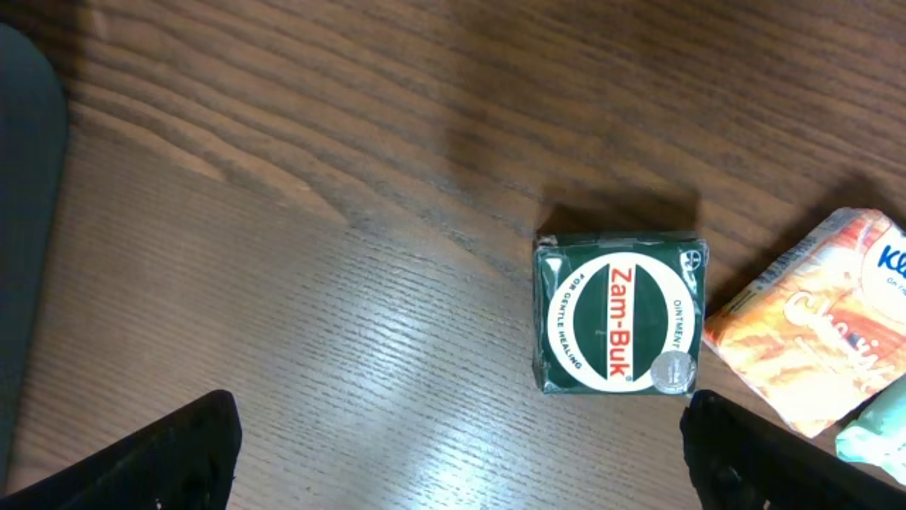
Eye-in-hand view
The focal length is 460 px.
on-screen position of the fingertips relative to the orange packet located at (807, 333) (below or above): below
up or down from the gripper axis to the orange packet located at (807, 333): down
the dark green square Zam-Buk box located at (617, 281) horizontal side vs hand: right
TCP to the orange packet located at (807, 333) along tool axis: 6.7 cm
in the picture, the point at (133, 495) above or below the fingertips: below
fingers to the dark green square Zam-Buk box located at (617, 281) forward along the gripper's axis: 8.0 cm
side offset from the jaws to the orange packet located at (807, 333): 12.9 cm right
